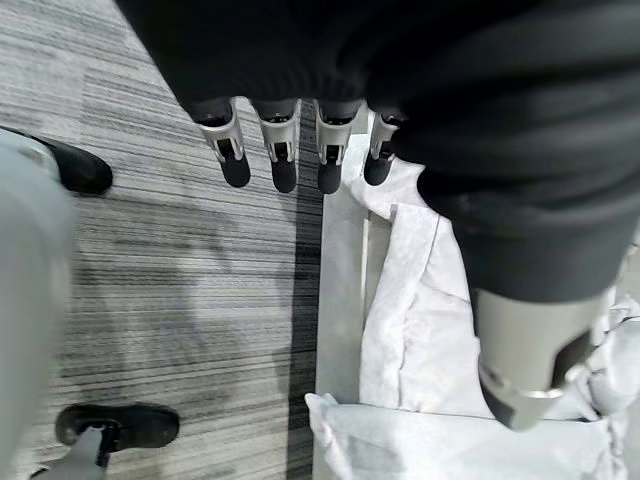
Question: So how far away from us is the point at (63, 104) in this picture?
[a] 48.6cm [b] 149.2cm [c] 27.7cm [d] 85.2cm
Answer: a

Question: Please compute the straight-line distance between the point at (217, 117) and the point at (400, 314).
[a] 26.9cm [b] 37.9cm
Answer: a

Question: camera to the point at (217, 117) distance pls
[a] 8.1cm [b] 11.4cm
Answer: b

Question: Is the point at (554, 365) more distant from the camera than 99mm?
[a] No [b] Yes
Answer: a

